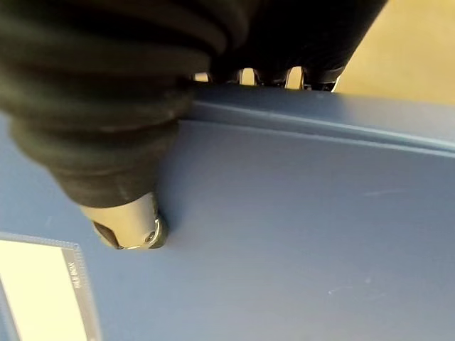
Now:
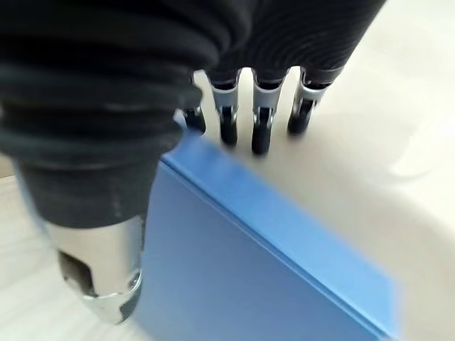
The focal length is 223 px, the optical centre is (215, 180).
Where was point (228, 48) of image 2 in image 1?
on the gripper
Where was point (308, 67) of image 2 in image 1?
on the gripper
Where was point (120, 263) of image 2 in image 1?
on the gripper
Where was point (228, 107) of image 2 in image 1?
moved
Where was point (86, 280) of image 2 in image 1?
on the gripper
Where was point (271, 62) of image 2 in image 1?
on the gripper
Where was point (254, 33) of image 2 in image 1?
on the gripper
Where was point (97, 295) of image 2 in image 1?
on the gripper
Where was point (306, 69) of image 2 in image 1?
on the gripper
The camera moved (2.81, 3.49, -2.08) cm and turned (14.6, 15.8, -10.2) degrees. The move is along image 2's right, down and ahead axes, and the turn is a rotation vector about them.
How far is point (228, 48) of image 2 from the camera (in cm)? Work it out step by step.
Match in image 1: it moves with the camera, so can't triangulate
Estimated depth ≈ 6.9 cm
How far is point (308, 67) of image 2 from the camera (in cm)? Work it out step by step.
Match in image 1: it moves with the camera, so can't triangulate
Estimated depth ≈ 9.5 cm
